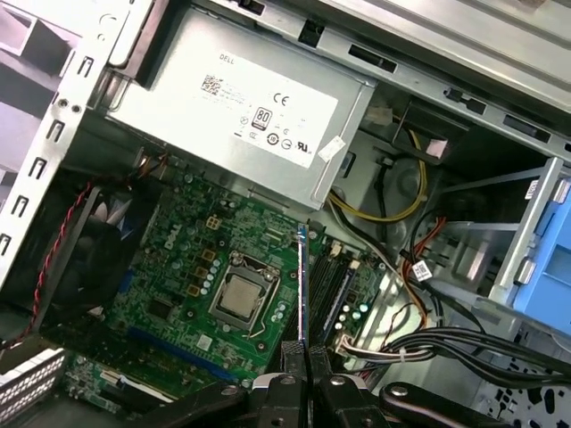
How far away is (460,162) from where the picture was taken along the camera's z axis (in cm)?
29.3

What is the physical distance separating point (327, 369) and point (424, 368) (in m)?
0.28

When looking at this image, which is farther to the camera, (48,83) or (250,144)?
(48,83)

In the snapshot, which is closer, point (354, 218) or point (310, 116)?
point (310, 116)

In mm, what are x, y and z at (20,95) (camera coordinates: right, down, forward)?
(-245, -113, 325)

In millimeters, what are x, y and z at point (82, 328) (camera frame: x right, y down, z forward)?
(-174, 96, 303)

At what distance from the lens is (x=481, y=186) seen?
0.890ft

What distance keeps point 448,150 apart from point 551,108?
0.05 metres

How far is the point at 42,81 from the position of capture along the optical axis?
337 millimetres

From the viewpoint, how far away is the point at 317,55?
19.8cm

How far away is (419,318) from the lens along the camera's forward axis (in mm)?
354

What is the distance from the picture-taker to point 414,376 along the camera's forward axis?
35.2 cm

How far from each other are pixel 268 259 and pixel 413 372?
185 millimetres

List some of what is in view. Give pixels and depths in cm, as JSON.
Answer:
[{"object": "silver square processor", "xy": [236, 297], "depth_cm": 33.4}]

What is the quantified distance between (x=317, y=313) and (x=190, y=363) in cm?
12.5

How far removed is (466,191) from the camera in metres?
0.29

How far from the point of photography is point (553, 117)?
7.15 inches

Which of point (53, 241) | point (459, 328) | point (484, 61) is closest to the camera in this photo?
point (484, 61)
